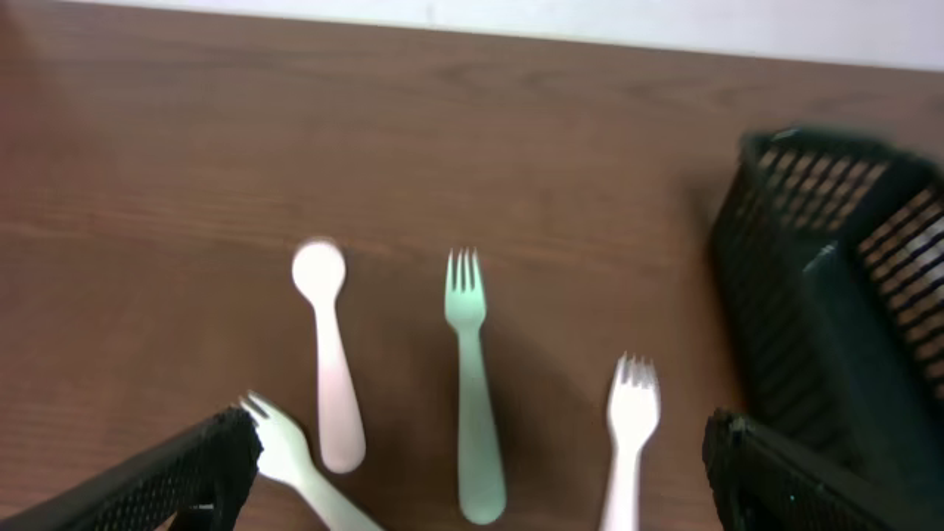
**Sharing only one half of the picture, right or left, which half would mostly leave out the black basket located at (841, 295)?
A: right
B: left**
B

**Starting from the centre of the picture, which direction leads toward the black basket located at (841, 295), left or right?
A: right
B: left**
A

